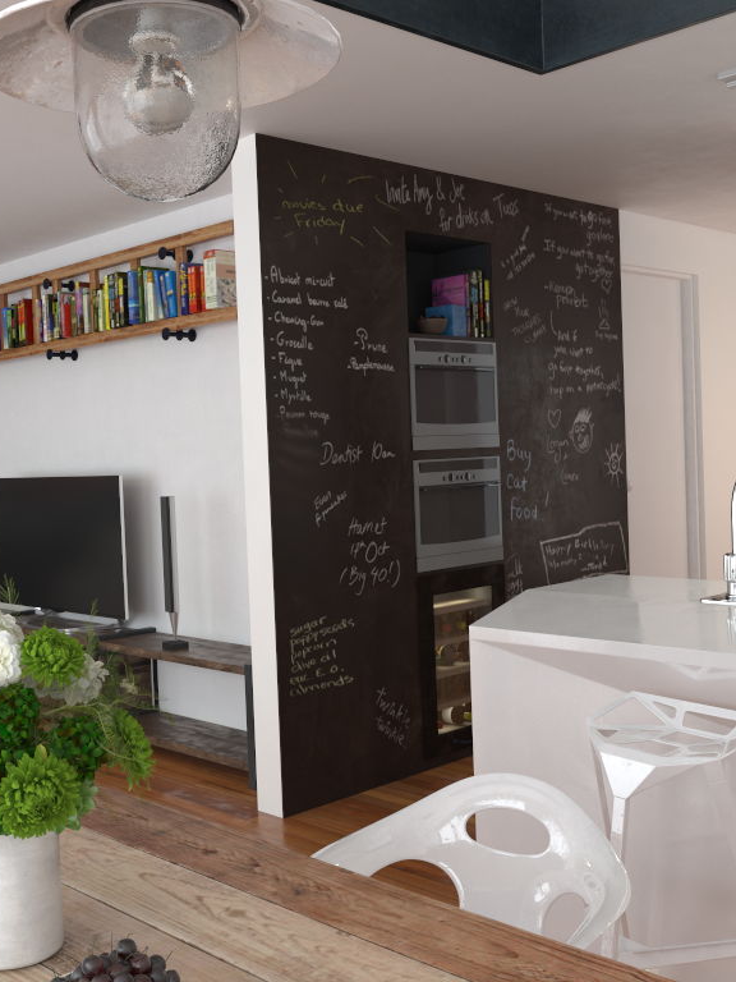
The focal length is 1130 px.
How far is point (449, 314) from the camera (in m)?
4.90
